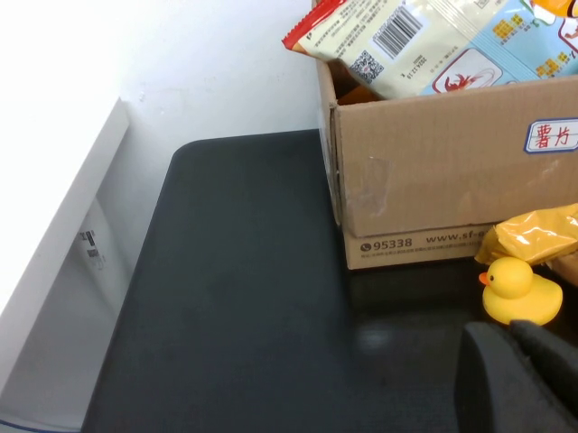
(1) Which is closer to the camera if you compare the surface at column 94, row 174 and the surface at column 177, row 280?
[A] the surface at column 177, row 280
[B] the surface at column 94, row 174
Solution: [A] the surface at column 177, row 280
(2) Which is at a greater distance from the camera, the surface at column 312, row 290 or the surface at column 220, row 211?
[A] the surface at column 220, row 211
[B] the surface at column 312, row 290
Solution: [A] the surface at column 220, row 211
(3) Of the surface at column 442, row 274 and the surface at column 573, row 90, which is a longer way from the camera?
[A] the surface at column 442, row 274
[B] the surface at column 573, row 90
Solution: [A] the surface at column 442, row 274
(4) Say the depth of the surface at column 515, row 75.
[A] 35.7 centimeters
[B] 20.6 centimeters
Solution: [A] 35.7 centimeters
(5) what's the real distance the surface at column 94, row 174 to the surface at column 442, row 274
[A] 25.5 centimeters
[B] 36.6 centimeters
[C] 17.9 centimeters
[D] 52.3 centimeters
Solution: [B] 36.6 centimeters
